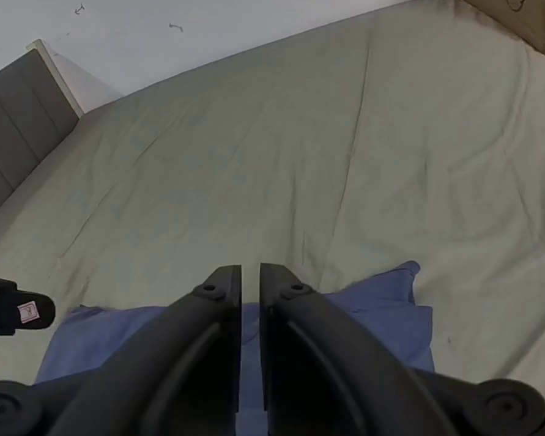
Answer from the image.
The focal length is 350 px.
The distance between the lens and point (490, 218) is 33.8 centimeters.
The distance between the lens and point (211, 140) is 68.1 centimeters.
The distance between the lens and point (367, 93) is 59.2 centimeters.
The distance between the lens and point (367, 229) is 39.7 centimeters.
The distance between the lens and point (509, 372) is 23.6 centimeters.
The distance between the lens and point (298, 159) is 53.4 centimeters.
